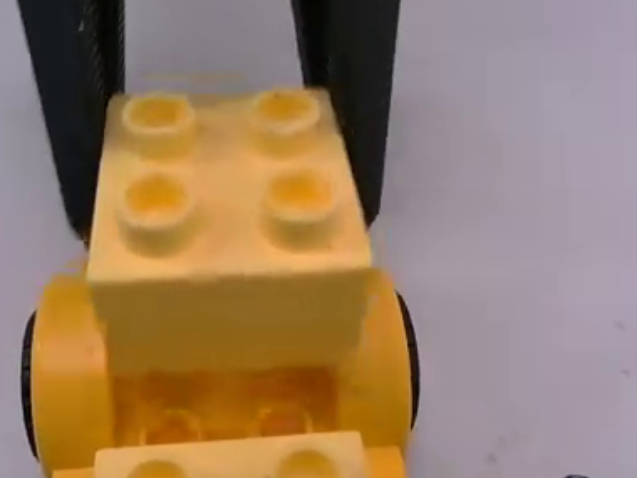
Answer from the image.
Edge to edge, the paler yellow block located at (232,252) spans 3.3 cm.
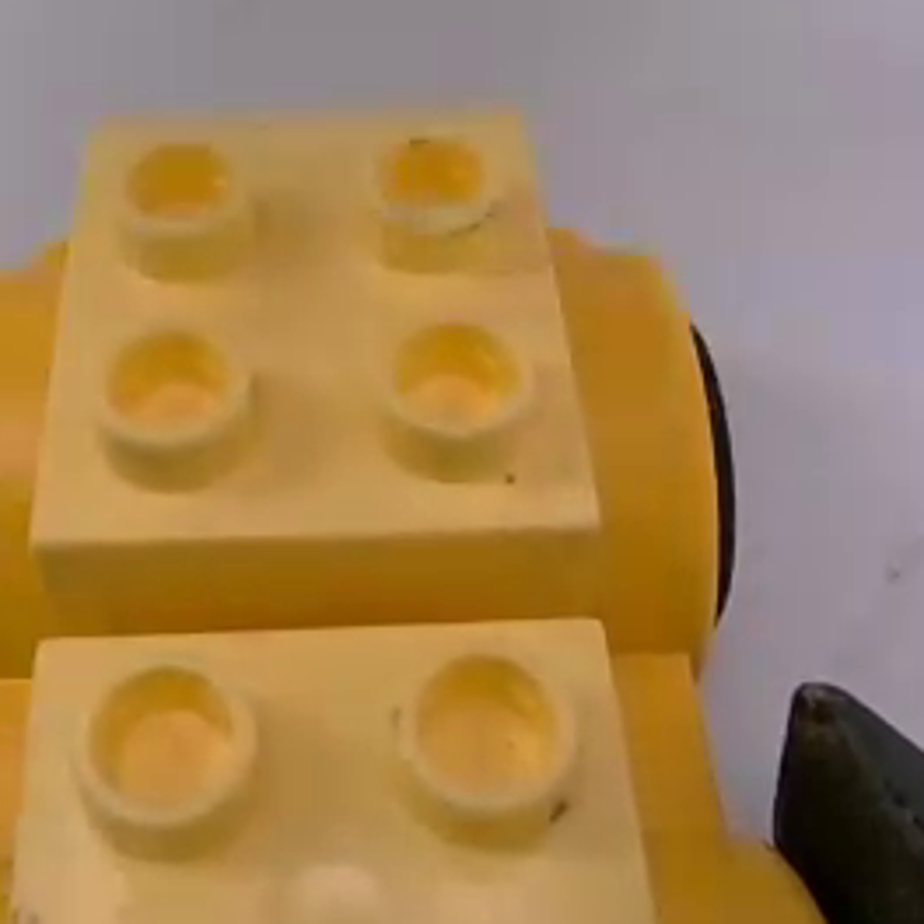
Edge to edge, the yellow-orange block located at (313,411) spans 3.1 cm.
